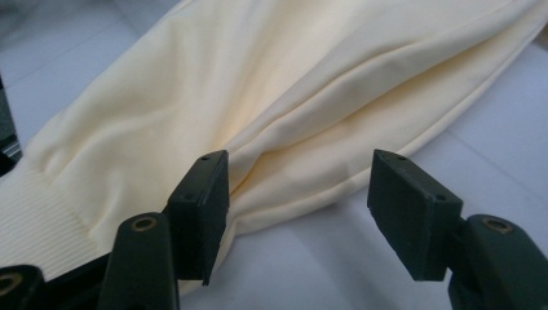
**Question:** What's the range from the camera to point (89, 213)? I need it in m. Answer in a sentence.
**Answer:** The distance between the lens and point (89, 213) is 0.120 m.

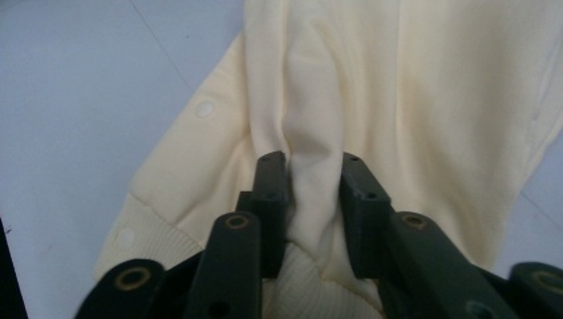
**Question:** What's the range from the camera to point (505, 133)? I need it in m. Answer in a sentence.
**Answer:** The distance between the lens and point (505, 133) is 0.103 m.

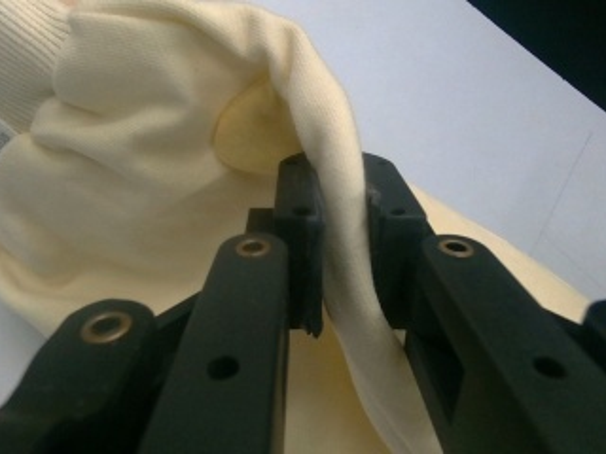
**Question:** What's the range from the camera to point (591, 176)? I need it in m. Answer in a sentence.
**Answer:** The distance between the lens and point (591, 176) is 0.347 m.

